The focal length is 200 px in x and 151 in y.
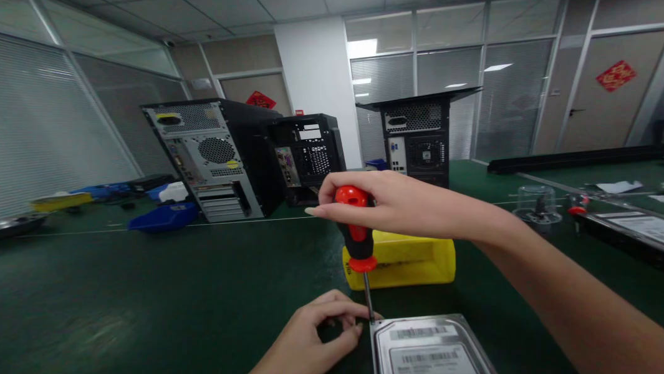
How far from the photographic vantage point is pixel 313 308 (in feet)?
0.75

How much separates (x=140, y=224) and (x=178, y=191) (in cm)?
31.2

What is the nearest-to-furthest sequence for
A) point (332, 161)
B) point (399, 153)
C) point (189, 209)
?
1. point (399, 153)
2. point (332, 161)
3. point (189, 209)

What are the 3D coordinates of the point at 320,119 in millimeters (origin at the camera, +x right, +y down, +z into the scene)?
(-28, -239, 506)

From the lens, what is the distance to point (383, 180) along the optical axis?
0.447 feet

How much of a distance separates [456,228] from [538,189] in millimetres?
414

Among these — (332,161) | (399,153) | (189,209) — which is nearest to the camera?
(399,153)

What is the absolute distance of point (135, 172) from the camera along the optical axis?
296.6 centimetres

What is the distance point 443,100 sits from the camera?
1.344 feet

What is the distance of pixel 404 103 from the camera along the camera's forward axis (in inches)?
17.52

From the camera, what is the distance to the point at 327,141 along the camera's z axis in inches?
20.89

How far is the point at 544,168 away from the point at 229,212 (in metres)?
1.18

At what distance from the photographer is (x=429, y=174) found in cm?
52.0

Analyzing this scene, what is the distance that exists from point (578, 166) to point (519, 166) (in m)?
0.20

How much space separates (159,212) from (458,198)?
2.818 ft

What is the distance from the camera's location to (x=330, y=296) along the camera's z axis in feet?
0.83

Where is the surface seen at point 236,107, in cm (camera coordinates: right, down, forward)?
(-26.7, -30.1, 56.6)

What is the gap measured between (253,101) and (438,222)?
3798 millimetres

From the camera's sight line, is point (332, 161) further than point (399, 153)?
Yes

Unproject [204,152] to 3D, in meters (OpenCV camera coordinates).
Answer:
(-0.320, -0.122, 0.536)

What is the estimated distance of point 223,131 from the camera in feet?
1.64

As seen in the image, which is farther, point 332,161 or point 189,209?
point 189,209
